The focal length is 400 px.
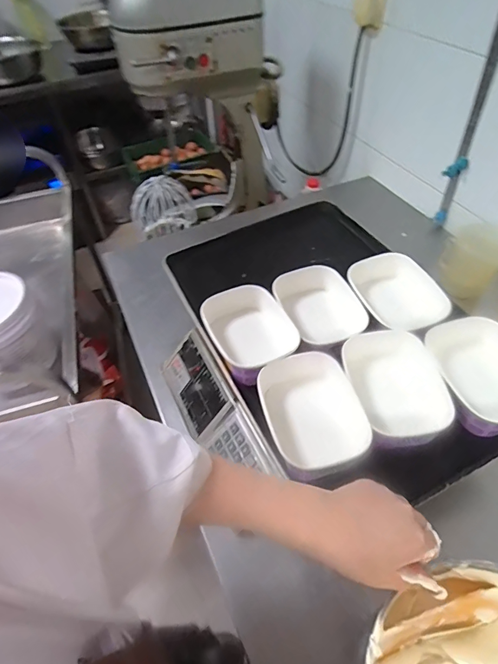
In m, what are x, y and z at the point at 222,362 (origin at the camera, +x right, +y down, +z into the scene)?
(-0.042, 0.048, 0.633)

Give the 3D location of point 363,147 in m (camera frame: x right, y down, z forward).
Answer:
(0.380, -0.613, 1.336)

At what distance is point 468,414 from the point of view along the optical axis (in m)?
0.534

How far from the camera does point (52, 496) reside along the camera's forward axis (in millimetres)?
255

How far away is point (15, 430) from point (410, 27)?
4.346ft

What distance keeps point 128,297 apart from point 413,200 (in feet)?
3.375

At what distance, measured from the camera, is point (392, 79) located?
1177 millimetres

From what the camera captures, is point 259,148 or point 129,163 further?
point 129,163

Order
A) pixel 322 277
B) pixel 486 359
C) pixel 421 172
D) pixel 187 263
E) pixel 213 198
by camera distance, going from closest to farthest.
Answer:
pixel 486 359 < pixel 322 277 < pixel 187 263 < pixel 421 172 < pixel 213 198

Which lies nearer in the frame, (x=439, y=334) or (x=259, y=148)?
(x=439, y=334)

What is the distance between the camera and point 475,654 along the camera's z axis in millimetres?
398

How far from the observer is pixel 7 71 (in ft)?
5.405

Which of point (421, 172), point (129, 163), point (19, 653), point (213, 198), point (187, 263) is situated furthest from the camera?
point (129, 163)

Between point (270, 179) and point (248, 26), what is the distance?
503 millimetres

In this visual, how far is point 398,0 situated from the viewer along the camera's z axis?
1.030m

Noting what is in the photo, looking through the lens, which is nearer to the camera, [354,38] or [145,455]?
[145,455]

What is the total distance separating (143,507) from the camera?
0.320 metres

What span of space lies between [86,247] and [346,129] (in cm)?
156.4

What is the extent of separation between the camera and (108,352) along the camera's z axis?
1496 mm

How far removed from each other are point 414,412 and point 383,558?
255mm

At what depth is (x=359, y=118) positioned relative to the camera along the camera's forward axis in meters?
1.275

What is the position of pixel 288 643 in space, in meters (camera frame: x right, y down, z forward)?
(0.052, 0.408, 0.528)

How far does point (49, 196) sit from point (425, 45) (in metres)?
1.205
